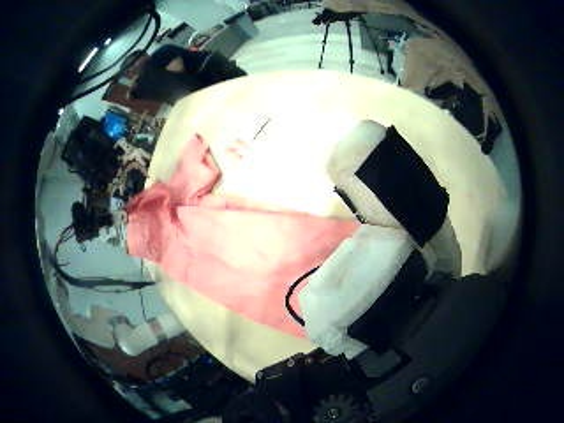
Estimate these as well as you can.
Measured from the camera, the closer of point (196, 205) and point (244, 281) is point (244, 281).
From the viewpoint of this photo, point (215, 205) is 20.2 cm away.
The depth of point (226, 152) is 22.2 cm.
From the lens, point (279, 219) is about 15.2 cm away.
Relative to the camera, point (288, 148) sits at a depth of 17.5 cm.
